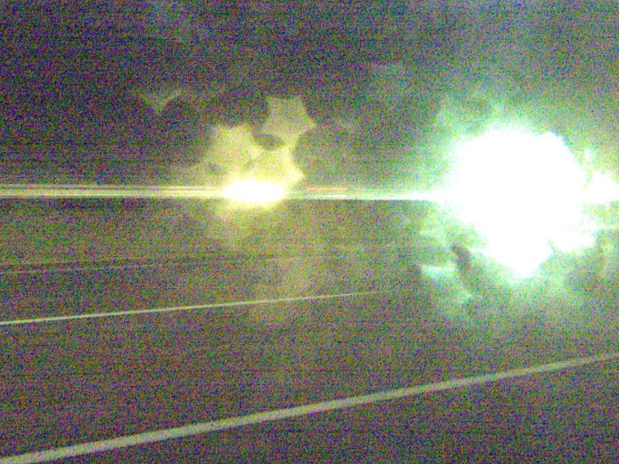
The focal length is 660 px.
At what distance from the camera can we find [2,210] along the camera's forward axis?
11.7 metres

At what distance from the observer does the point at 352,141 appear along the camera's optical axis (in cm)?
5029

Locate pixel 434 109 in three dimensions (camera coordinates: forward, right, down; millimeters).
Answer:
(59786, 11561, -10776)

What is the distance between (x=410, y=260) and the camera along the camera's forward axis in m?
11.9

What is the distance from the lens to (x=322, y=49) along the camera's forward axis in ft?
172

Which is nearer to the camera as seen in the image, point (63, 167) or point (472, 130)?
point (63, 167)

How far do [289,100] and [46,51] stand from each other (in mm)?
16475

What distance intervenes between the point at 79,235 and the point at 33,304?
475cm

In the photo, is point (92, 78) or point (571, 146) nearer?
point (92, 78)

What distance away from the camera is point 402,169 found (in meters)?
50.2

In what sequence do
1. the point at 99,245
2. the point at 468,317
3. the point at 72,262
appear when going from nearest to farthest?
1. the point at 468,317
2. the point at 72,262
3. the point at 99,245

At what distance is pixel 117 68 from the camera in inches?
1790

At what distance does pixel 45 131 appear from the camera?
38.8m

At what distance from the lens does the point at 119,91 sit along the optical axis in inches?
1664

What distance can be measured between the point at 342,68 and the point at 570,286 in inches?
1757

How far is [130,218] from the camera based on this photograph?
12.8 meters

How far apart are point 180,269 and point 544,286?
18.0 feet

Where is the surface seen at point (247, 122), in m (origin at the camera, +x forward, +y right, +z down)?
(45.39, -4.26, -7.27)

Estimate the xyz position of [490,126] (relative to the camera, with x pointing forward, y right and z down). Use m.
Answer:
(61.19, 17.09, -9.57)

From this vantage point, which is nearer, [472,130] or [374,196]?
[374,196]

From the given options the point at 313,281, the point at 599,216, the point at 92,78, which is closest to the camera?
the point at 313,281

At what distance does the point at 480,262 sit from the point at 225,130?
120ft

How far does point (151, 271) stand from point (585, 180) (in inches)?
819
